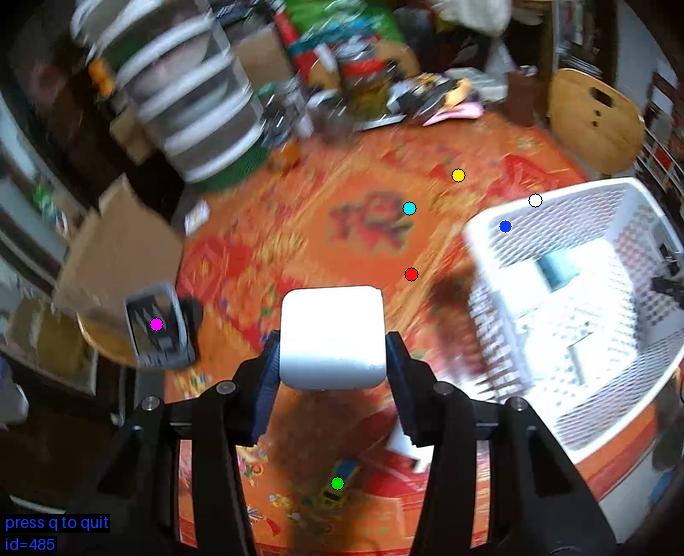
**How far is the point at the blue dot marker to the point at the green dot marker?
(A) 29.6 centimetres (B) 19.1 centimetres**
A

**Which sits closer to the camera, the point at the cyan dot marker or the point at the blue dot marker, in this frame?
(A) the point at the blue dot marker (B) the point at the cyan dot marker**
A

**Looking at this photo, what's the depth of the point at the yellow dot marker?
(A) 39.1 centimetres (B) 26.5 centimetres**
A

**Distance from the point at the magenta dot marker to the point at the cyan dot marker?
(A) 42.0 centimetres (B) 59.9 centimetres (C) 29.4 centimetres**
A

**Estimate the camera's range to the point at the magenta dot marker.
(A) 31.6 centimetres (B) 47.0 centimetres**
A

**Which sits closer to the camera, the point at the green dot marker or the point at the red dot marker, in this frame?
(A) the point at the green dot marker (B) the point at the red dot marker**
A

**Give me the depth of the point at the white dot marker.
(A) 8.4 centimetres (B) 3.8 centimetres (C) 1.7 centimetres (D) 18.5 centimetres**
D

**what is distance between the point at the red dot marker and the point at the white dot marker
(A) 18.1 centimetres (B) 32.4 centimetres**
A

